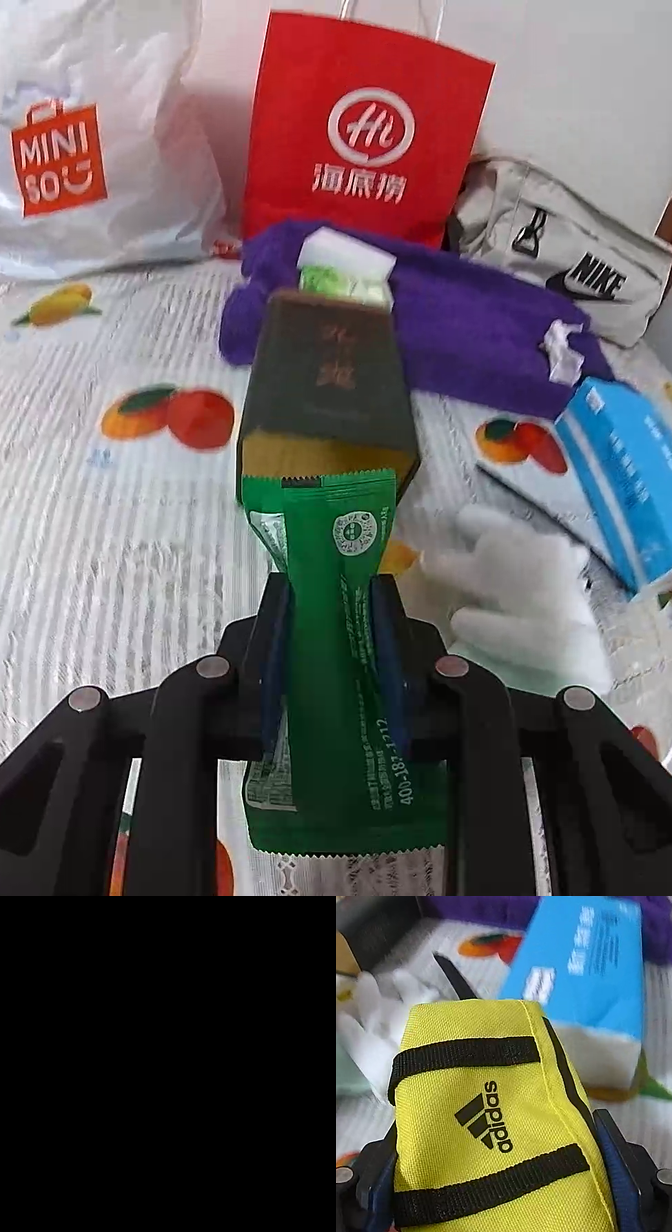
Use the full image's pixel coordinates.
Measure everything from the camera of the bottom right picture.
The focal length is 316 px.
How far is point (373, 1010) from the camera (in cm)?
22.6
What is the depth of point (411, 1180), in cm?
8.1
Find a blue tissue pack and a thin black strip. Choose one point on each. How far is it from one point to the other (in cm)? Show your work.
Blue tissue pack: at (581, 971), depth ≈ 18.4 cm
Thin black strip: at (455, 982), depth ≈ 27.6 cm
Gap in the image plane ≈ 9.0 cm
Depth gap = 27.6 - 18.4 = 9.2 cm
Distance = √(gap in the image plane² + depth gap²) = √(9.0² + 9.2²) = 12.9 cm
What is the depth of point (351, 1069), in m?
0.220
